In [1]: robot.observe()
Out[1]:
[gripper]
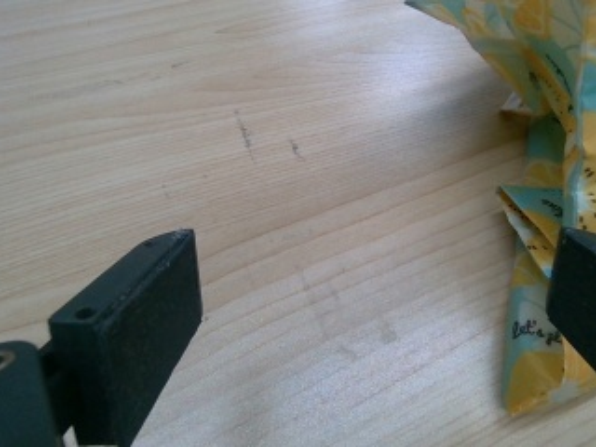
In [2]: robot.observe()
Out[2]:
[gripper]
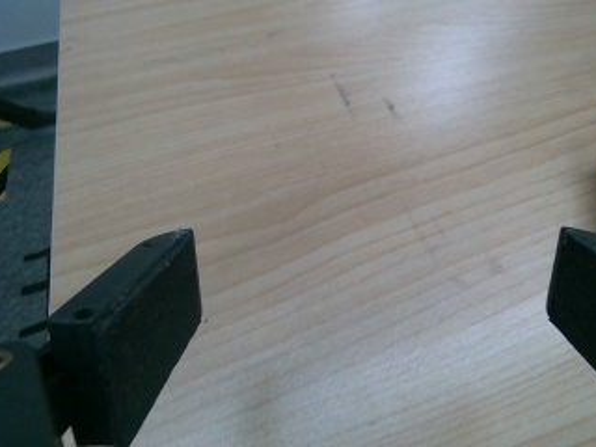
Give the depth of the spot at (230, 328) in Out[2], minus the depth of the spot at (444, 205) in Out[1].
-26 millimeters
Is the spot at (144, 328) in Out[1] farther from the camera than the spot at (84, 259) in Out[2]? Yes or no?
no
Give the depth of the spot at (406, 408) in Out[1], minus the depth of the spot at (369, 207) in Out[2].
-46 millimeters
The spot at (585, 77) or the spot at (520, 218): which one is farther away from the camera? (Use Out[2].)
the spot at (585, 77)
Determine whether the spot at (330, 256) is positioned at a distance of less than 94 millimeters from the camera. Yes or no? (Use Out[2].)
no
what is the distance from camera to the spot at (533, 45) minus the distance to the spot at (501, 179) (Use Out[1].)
approx. -34 millimeters
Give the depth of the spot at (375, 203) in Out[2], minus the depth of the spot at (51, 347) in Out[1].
113 millimeters
